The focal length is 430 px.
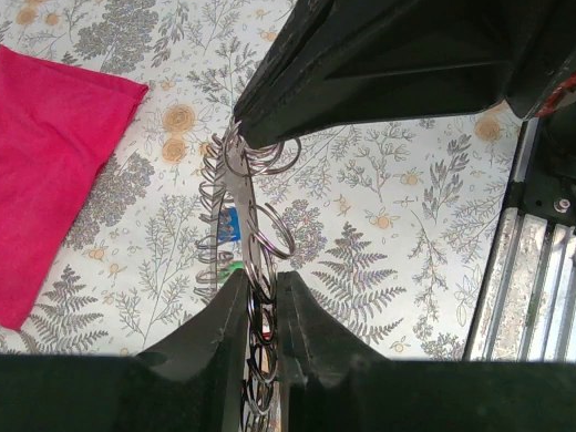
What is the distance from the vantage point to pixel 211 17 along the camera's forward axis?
555 mm

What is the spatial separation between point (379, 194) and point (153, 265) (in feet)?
0.818

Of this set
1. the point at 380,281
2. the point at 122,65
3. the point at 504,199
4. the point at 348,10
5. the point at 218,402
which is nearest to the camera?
the point at 218,402

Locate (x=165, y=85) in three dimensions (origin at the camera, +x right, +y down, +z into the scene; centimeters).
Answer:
(-14.9, -15.8, 52.1)

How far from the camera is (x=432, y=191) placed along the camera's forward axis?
18.08 inches

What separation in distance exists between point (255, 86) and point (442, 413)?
4.48 inches

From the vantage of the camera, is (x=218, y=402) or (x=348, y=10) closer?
(x=218, y=402)

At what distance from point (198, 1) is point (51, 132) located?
10.01 inches

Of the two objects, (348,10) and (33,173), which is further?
(33,173)

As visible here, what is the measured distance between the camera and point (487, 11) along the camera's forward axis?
0.374 ft

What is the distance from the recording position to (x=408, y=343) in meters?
0.408

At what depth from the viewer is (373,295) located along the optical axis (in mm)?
425

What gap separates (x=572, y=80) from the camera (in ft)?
0.375

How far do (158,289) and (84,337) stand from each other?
8.7 centimetres

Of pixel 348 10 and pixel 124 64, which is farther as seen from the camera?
pixel 124 64

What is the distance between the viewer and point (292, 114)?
13.1 centimetres

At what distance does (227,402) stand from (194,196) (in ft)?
1.337

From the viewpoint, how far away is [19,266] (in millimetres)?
435

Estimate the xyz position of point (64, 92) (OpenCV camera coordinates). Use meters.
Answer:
(-0.269, -0.149, 0.509)

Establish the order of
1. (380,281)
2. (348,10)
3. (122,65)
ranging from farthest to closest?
(122,65) > (380,281) > (348,10)

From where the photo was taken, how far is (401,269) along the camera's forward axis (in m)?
0.432

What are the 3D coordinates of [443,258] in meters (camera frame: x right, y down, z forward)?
(0.155, 0.043, 0.434)

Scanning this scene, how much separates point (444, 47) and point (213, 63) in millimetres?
457
